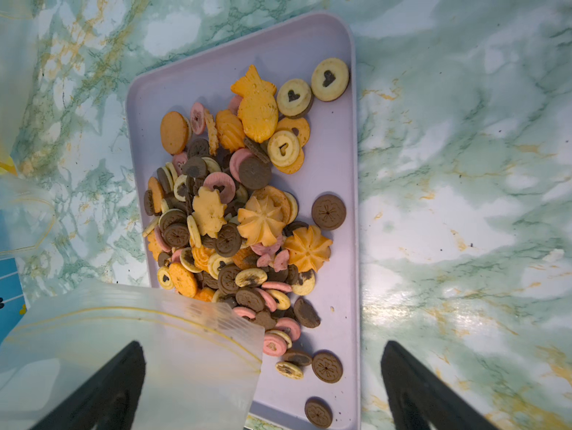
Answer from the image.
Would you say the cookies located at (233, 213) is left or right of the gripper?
left

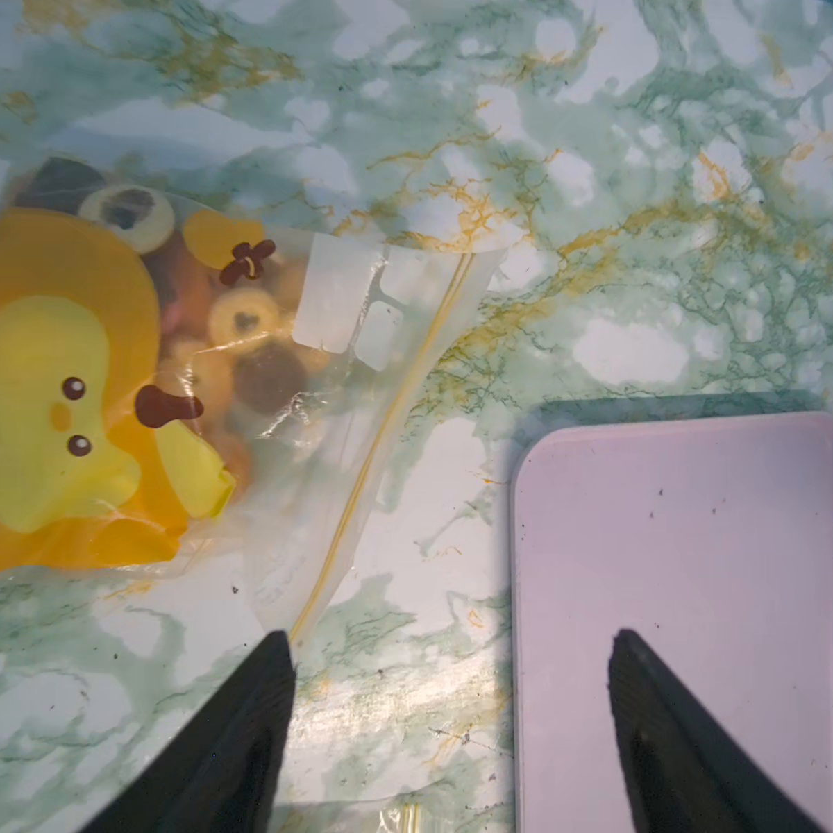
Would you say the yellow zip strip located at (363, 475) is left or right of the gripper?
left

